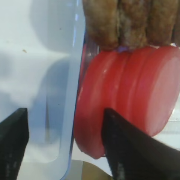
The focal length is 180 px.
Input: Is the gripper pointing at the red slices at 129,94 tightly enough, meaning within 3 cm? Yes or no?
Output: no
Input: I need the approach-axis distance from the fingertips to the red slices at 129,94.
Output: 0.007 m
